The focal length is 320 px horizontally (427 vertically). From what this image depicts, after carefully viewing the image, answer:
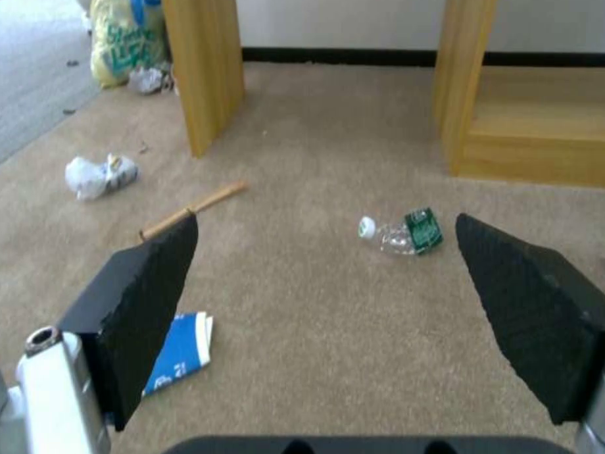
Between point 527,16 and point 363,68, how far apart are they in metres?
0.584

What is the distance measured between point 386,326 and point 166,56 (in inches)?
47.66

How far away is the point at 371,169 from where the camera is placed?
2.615 ft

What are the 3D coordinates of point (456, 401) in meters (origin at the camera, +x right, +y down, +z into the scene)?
(0.209, 0.178, 0.429)

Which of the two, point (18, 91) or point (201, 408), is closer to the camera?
point (201, 408)

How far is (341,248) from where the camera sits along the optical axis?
2.053 feet

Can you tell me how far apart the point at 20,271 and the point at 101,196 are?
204 millimetres

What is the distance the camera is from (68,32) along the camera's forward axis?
6.200ft

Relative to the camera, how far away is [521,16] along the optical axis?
112.6 centimetres

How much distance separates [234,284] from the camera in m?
0.579

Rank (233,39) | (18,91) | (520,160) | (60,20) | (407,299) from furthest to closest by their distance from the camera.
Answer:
1. (60,20)
2. (18,91)
3. (233,39)
4. (520,160)
5. (407,299)

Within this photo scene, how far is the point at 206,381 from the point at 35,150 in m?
0.885

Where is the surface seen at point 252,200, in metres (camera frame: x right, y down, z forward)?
(-0.117, -0.046, 0.736)

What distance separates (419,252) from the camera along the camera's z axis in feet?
1.962

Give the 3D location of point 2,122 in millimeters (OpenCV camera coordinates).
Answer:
(-1030, -268, 1081)

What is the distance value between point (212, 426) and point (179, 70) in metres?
0.621

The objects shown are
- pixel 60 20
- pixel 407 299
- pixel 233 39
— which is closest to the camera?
pixel 407 299

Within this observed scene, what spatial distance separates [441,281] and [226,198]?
0.480m

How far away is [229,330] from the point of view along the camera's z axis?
1.695 feet

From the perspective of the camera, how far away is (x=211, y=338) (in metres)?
0.509

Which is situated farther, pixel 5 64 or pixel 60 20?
pixel 60 20

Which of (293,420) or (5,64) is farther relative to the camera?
(5,64)

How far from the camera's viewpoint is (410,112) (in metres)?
0.993
